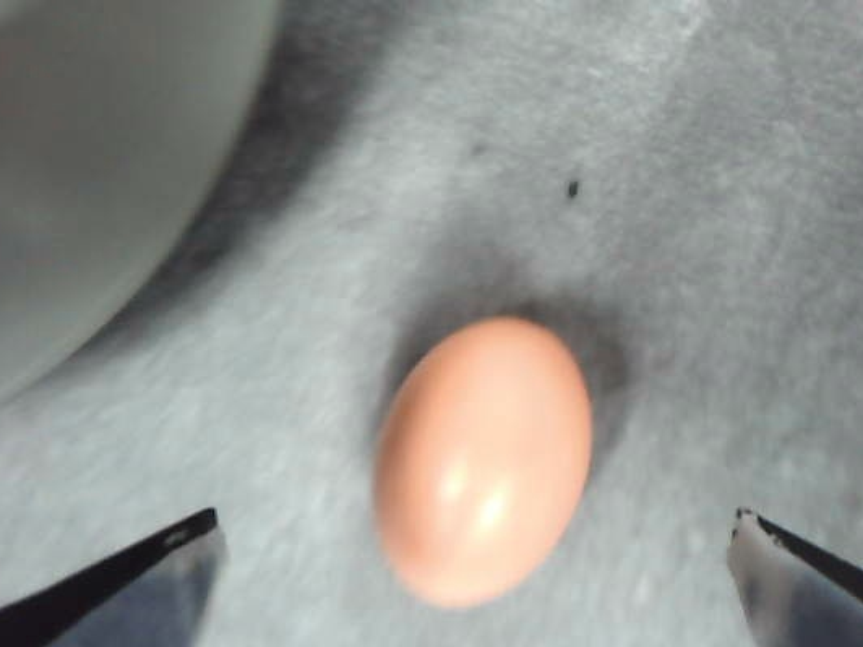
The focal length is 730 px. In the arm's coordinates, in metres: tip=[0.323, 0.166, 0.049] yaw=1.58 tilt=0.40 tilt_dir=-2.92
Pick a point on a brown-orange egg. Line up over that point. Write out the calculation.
Brown-orange egg: at (484, 459)
Going straight down, the gripper lands at: (482, 522)
Error right in the picture ≈ 0.000 m
Error up in the picture ≈ 0.012 m
Picture right, in the arm's axes = (cos(yaw), sin(yaw)) = (cos(1.58), sin(1.58)) = (-0.009, 1.000)
Picture up, in the arm's axes = (-sin(yaw), cos(yaw)) = (-1.000, -0.009)
Move = error right × picture right + error up × picture up = 0.000 × (-0.009, 1.000) + 0.012 × (-1.000, -0.009) = (-0.012, 0.000) m
Target = tip + move = (0.323, 0.166) + (-0.012, 0.000) = (0.311, 0.166) m
Length of the move = √((-0.012)² + 0.000²) = 0.012 m
Lined up to begin with (within 0.02 m)? 0.012 < 0.02, so yes
